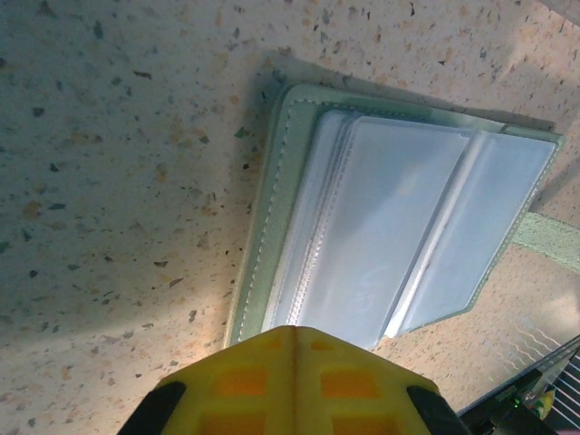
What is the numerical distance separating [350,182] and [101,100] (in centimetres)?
6.0

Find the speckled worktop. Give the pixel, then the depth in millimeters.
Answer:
[118, 182], 73 millimeters

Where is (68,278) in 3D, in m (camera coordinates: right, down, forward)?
(-0.049, 0.014, 0.077)

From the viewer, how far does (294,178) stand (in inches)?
3.33

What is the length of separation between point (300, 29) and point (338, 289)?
2.98 inches

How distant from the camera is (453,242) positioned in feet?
0.49

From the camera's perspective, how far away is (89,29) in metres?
0.06

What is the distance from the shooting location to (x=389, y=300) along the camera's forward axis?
0.14 meters

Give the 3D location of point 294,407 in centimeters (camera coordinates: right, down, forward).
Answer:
(0.1, 3.2, 5.9)

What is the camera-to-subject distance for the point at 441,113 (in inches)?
4.52

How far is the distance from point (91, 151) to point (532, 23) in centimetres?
14.3

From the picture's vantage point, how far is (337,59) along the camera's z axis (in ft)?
0.28

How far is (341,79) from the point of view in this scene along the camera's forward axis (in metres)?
0.09

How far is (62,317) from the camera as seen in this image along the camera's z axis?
8.0cm

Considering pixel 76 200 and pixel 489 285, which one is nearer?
pixel 76 200

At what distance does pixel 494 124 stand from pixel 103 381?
15.2 centimetres

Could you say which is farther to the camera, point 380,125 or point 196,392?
point 380,125

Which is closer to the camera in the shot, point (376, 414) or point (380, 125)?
point (376, 414)
